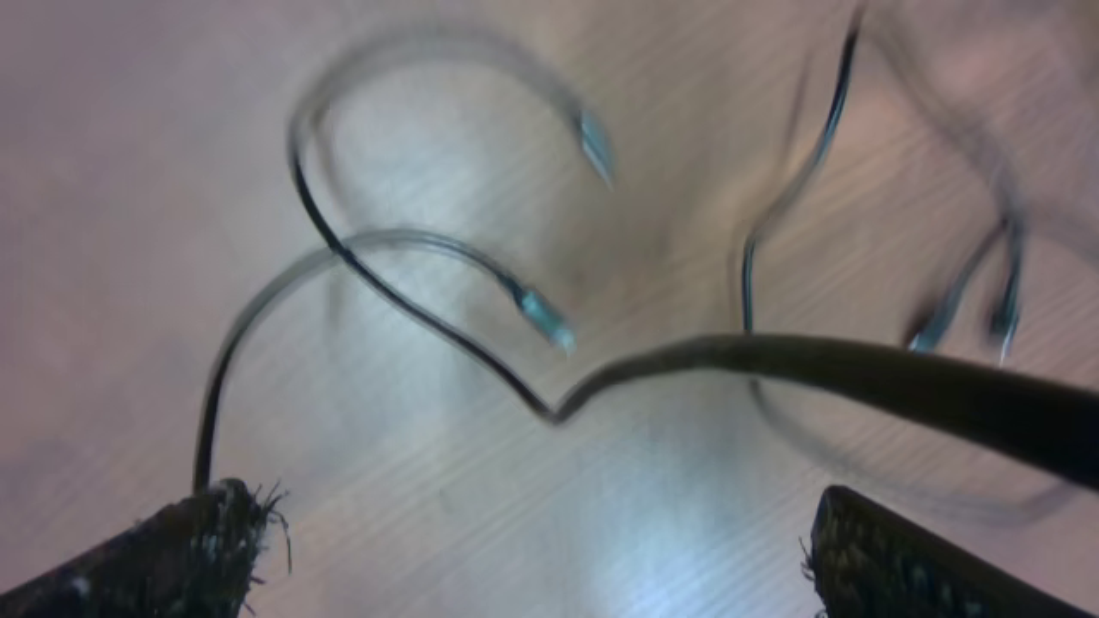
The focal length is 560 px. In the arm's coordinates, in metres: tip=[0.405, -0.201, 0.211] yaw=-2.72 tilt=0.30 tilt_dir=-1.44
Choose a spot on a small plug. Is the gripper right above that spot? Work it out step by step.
Small plug: at (543, 316)
Where the gripper would land: (512, 313)
Error right in the picture ~ 0.018 m
Error up in the picture ~ -0.001 m
Picture right, in the arm's axes = (cos(yaw), sin(yaw)) = (cos(-2.72), sin(-2.72)) = (-0.912, -0.409)
Picture up, in the arm's axes = (-sin(yaw), cos(yaw)) = (0.409, -0.912)
Move = error right * picture right + error up * picture up = 0.018 * (-0.912, -0.409) + (-0.001) * (0.409, -0.912) = (-0.017, -0.006) m
Goal = tip + move = (0.405, -0.201) + (-0.017, -0.006) = (0.388, -0.207) m
Length of the move = sqrt((-0.017)**2 + (-0.006)**2) = 0.018 m
Lined up (within 0.02 m)? 0.018 < 0.02, so yes
